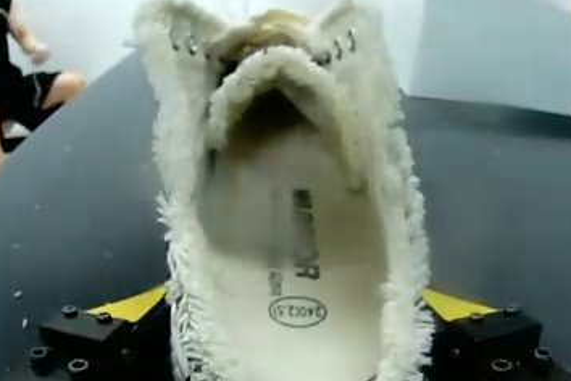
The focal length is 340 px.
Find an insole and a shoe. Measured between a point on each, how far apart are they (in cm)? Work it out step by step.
Insole: pixel (295, 265), depth: about 11.3 cm
Shoe: pixel (266, 76), depth: about 11.7 cm
Difference across the image: about 6.6 cm
Depth difference = 11.7 - 11.3 = 0.4 cm
Distance = sqrt(difference across the image^2 + depth difference^2) = sqrt(6.6^2 + 0.4^2) = 6.6 cm
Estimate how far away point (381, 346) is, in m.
0.08
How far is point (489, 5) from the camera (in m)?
0.28
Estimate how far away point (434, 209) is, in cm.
18.1
